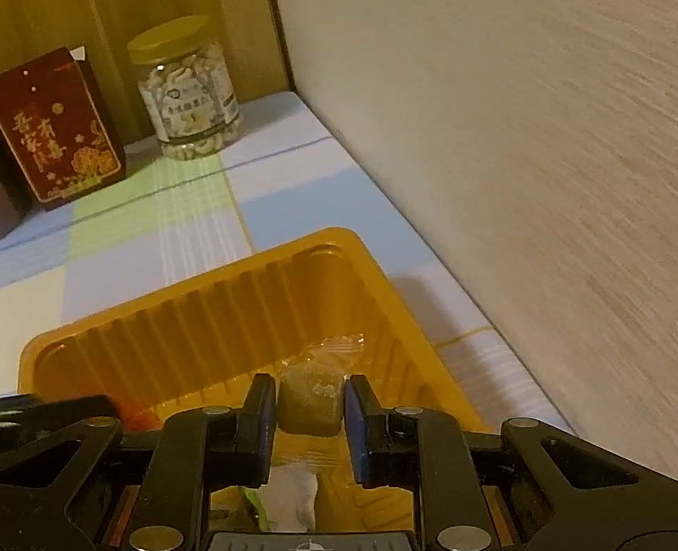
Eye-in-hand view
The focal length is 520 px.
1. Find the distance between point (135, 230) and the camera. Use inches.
About 18.2 inches.
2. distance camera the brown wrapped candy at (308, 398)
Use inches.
About 5.1 inches.
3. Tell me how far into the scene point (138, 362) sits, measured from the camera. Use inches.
About 11.6 inches.
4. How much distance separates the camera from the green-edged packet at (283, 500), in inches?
About 9.1 inches.
